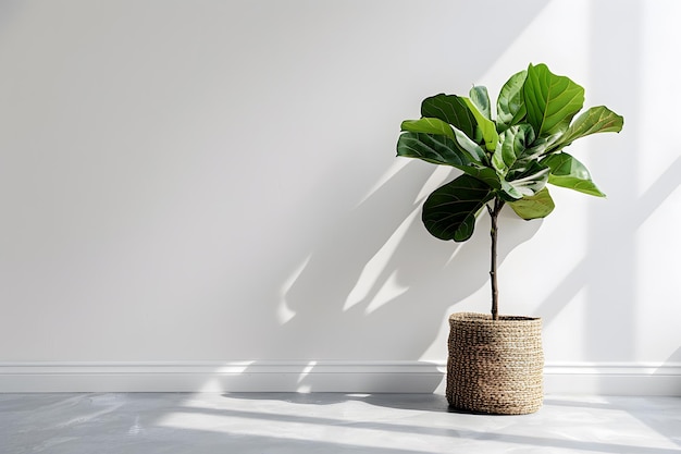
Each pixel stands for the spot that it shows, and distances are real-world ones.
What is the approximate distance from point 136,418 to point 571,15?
82.7 inches

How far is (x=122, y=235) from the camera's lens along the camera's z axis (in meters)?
2.72

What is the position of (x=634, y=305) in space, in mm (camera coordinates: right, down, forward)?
(1093, 291, 2688)

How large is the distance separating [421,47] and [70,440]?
1.80m

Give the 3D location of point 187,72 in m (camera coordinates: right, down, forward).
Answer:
(-0.58, -0.58, 2.74)

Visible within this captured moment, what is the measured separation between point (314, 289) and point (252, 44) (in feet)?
3.13

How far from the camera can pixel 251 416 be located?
2.29 metres

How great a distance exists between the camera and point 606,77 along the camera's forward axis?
271cm

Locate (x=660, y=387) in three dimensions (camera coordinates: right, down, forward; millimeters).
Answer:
(1178, 588, 2660)

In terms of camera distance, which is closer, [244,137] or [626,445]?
[626,445]

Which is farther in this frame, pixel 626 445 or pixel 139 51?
pixel 139 51

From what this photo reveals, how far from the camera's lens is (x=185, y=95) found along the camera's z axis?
2736 mm

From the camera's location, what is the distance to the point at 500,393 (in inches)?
91.4

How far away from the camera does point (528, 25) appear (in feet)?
8.93

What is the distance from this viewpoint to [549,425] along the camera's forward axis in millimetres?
2193

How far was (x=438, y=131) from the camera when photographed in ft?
7.50

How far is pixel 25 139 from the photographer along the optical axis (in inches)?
108

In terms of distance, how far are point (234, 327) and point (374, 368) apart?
1.79ft

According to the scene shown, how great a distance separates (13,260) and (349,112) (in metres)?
1.38

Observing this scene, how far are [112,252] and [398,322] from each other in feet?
3.63

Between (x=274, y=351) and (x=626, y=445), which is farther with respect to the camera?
(x=274, y=351)
